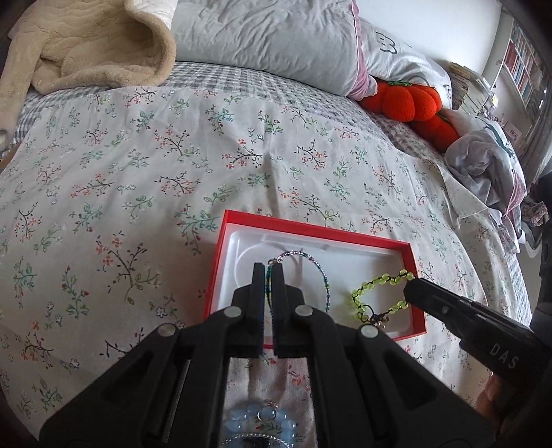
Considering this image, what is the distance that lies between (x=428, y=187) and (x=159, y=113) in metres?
0.564

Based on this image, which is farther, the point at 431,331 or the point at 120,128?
the point at 120,128

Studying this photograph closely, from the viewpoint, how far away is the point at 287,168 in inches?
11.92

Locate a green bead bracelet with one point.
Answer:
(378, 282)

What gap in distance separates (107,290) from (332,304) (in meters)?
0.188

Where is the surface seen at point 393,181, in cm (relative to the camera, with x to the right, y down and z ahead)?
(24.4, -6.9, 35.3)

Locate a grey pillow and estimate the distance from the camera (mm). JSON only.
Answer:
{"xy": [269, 38], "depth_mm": 413}

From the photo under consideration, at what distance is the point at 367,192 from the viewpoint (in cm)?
32.8

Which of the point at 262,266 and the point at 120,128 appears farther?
the point at 120,128

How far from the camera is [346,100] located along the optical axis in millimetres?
572

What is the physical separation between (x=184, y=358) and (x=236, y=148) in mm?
276

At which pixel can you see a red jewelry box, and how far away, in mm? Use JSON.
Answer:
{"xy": [317, 230], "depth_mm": 165}

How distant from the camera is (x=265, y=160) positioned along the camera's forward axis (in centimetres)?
30.4

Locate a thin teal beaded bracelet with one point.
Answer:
(325, 278)

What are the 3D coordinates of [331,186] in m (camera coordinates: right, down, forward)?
(0.098, -0.046, 0.307)

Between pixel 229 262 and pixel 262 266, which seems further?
pixel 229 262

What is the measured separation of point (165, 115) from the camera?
0.925 feet

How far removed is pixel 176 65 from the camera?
42.6 centimetres

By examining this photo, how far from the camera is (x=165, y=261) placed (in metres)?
0.170

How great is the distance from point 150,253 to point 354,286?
0.181 metres

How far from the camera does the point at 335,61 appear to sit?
0.446 meters

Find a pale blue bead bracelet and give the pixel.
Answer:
(257, 419)
